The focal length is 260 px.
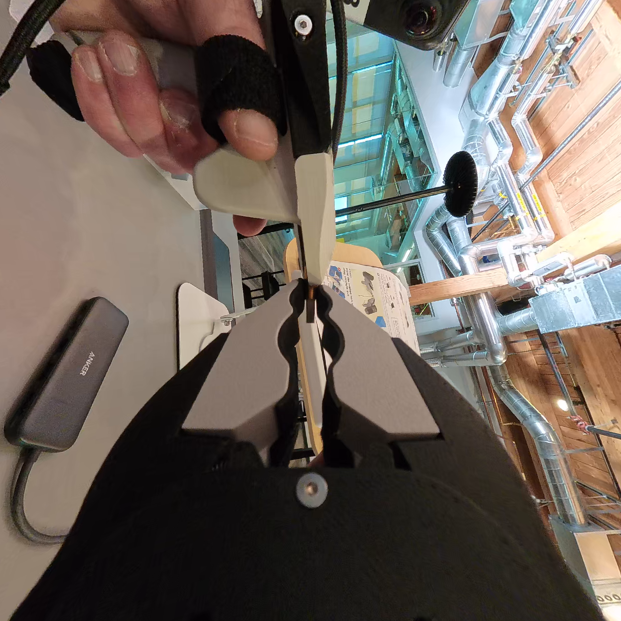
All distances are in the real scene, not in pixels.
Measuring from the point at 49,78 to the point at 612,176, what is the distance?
3.600 meters

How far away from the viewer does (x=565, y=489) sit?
244.8 cm

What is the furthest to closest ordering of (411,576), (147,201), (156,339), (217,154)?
(147,201) → (156,339) → (217,154) → (411,576)

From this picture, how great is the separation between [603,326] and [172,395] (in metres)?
3.687

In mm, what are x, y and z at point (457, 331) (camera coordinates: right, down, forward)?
(2393, 347, 4258)

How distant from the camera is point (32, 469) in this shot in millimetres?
169

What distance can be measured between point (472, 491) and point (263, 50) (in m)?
0.144

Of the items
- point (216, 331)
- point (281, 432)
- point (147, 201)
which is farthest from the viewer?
point (216, 331)

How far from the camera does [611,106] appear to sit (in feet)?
7.058

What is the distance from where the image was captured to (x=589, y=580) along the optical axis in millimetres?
2221

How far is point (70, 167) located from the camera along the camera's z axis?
0.782 ft

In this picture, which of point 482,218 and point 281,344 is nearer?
point 281,344

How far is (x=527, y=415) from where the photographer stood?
108.72 inches

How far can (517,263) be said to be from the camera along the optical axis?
2568mm

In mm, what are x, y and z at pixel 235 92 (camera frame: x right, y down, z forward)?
(-27, -77, 92)

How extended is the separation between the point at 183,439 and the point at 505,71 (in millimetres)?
3765

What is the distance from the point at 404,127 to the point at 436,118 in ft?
5.045

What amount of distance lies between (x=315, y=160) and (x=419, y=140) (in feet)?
16.673

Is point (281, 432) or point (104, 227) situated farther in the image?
point (104, 227)

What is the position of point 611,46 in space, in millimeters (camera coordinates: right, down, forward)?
(2094, -1836, 1822)

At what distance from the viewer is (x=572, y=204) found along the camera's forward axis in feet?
8.663

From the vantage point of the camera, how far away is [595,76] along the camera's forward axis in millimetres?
2229
